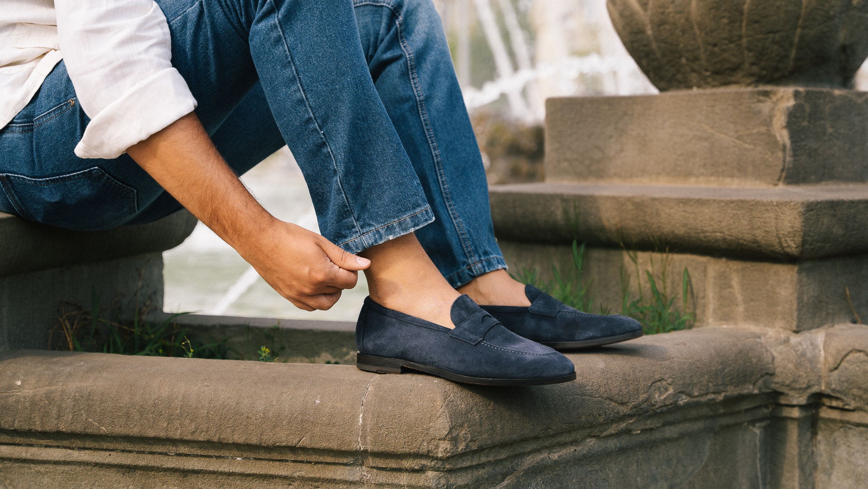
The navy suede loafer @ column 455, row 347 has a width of 0.11 m.
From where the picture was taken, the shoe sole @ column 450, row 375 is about 1.52 m away.
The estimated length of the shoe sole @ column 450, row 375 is 0.28 m.
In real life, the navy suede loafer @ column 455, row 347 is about 0.28 m long.
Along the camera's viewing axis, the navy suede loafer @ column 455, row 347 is 1.53 m out.
